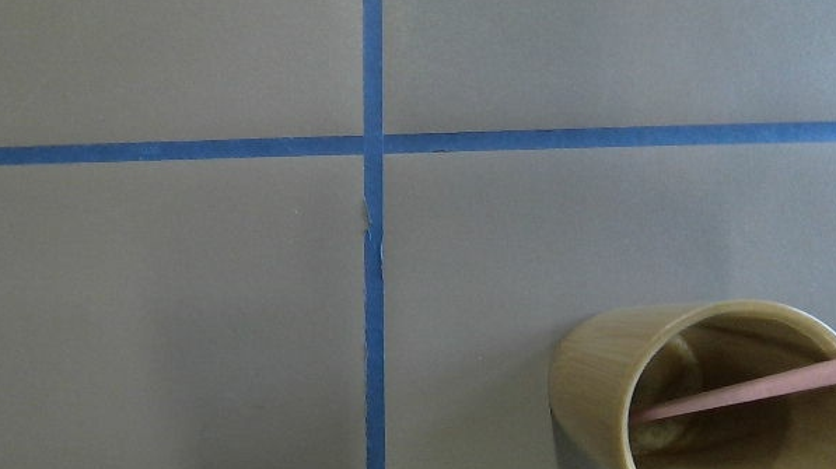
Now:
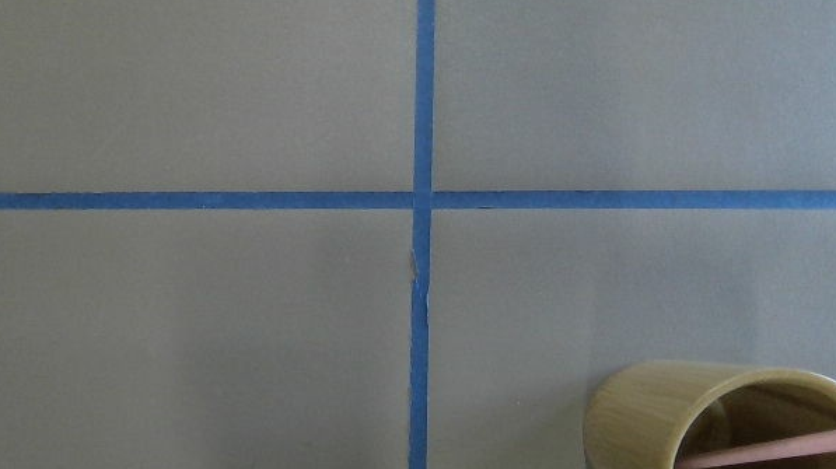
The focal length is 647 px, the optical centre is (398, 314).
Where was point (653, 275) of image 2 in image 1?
[619, 217]
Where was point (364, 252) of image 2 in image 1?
[313, 202]
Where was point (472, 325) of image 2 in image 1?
[429, 277]
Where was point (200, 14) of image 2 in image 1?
out of view
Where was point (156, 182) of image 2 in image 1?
[89, 134]
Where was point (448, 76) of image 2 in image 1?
[397, 9]
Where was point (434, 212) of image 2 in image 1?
[386, 157]
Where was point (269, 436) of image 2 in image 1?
[219, 400]
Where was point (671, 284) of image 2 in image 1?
[639, 227]
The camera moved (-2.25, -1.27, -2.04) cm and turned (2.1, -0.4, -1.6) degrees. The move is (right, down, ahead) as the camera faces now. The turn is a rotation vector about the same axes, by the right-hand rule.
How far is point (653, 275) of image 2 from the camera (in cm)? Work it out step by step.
Match in image 1: (619, 217)
Lens distortion: small
Corrected for the turn = (619, 217) rotated by (-2.1, 0.4, 1.6) degrees = (625, 247)
Shift in x = 625 − 653 = -28 px
Pixels from centre = 625 − 398 = 227 px
Depth = (focal length × move right − pixels from centre × move ahead) / shift = (647 × (-2.25) − 227 × (-2.04)) / (-28) = (-1455.75 − (-463.08)) / (-28) = -992.67 / (-28) = 35.5 cm
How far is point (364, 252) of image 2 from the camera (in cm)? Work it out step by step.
Match in image 1: (313, 202)
Lens distortion: small
Corrected for the turn = (313, 202) rotated by (-2.1, 0.4, 1.6) degrees = (321, 224)
Shift in x = 321 − 364 = -43 px
Pixels from centre = 321 − 398 = -77 px
Depth = (focal length × move right − pixels from centre × move ahead) / shift = (647 × (-2.25) − (-77) × (-2.04)) / (-43) = (-1455.75 − 157.08) / (-43) = -1612.83 / (-43) = 37.5 cm
